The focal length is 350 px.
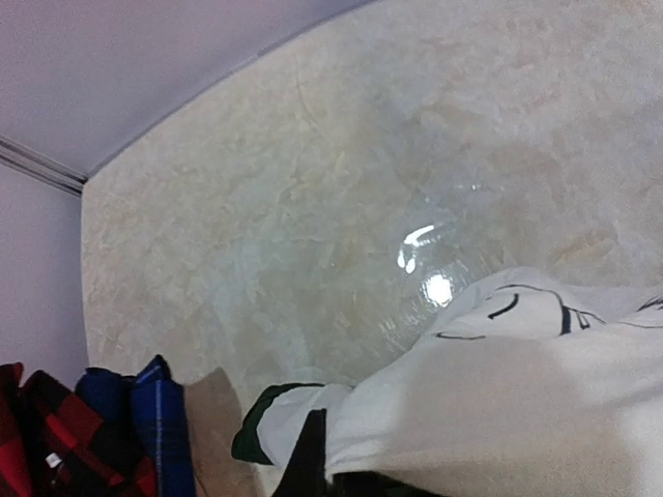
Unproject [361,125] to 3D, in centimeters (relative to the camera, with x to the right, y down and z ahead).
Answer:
(3.2, -11.9, 34.4)

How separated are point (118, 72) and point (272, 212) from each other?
0.310 meters

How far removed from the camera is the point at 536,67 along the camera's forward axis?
29.2 centimetres

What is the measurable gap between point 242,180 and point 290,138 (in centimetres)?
7.1

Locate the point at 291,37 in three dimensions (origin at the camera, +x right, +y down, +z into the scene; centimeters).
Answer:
(-5.0, -27.7, 42.0)

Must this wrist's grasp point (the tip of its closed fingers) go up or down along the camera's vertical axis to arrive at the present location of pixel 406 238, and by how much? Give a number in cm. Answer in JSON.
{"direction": "up", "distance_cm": 5.7}

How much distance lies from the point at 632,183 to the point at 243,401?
421 mm

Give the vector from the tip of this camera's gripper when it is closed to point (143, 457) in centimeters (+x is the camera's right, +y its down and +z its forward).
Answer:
(-13.3, 10.0, 10.5)

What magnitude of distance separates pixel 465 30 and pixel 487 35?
26 millimetres

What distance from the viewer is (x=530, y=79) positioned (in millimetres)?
292

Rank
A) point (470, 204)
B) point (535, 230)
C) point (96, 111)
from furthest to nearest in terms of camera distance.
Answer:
1. point (96, 111)
2. point (470, 204)
3. point (535, 230)

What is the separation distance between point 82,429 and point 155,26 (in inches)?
17.28

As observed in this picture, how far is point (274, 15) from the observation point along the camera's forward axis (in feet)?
1.282

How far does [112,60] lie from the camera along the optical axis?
366 mm

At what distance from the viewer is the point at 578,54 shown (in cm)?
27.7

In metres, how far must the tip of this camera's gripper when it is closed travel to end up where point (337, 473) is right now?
0.028

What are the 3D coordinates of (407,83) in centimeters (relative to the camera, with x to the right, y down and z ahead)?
(8.2, -16.8, 33.8)

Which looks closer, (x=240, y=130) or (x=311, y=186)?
(x=311, y=186)

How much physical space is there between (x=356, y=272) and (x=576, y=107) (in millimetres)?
271

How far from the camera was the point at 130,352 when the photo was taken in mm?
384

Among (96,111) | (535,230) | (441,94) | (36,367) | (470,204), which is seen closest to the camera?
(535,230)

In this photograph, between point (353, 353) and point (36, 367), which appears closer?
point (353, 353)

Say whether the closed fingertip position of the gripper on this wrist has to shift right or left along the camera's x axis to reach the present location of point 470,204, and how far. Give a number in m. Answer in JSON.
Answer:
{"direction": "right", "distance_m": 0.122}

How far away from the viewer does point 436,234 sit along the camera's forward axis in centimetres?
29.2

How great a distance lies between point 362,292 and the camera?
0.993 feet

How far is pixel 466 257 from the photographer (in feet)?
0.912
